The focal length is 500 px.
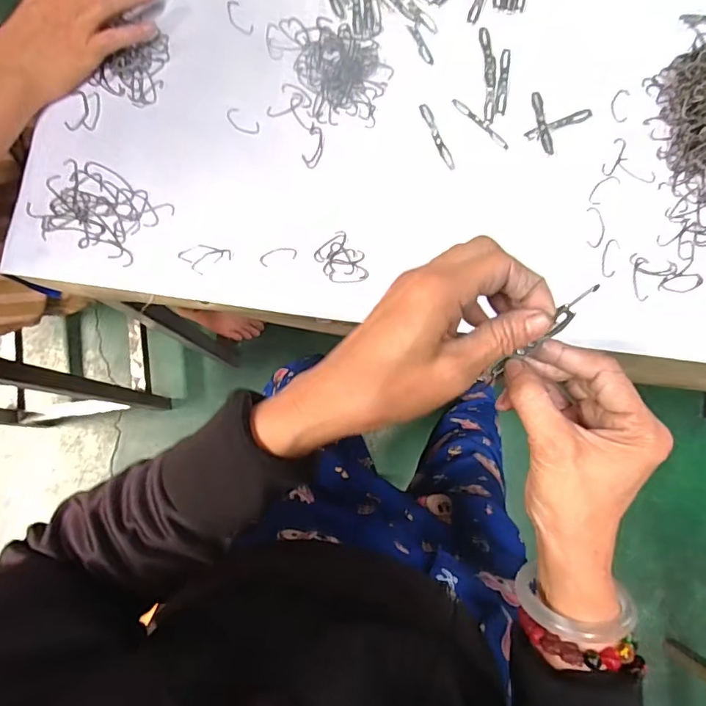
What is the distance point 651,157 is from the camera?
46.2 centimetres

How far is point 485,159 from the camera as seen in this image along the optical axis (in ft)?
1.49

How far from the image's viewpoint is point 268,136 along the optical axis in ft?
1.50

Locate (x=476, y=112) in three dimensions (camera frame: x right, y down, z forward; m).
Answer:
(0.115, -0.224, 0.462)

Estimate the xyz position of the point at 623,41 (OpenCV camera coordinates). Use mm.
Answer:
(261, -301, 478)

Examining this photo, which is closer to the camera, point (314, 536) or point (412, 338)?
point (412, 338)

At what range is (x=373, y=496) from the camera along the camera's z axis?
511 mm

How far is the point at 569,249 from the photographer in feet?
1.47

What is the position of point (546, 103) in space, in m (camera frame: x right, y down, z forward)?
(0.182, -0.234, 0.466)

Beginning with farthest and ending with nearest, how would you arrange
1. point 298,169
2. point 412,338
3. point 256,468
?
point 298,169 → point 256,468 → point 412,338

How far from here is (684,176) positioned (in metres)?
0.46

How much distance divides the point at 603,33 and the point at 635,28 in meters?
0.03

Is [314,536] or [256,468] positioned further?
[314,536]

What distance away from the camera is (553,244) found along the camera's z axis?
0.45m

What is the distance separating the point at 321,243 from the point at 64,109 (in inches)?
10.52

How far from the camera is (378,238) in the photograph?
1.450ft

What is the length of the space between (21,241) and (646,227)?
56.2 cm

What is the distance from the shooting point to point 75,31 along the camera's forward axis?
43.8 centimetres

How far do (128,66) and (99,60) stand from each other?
0.081 ft

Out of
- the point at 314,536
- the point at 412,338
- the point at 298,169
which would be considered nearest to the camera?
the point at 412,338

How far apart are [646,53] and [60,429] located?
52.51 inches

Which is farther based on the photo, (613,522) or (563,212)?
(563,212)

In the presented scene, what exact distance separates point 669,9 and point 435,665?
23.96 inches
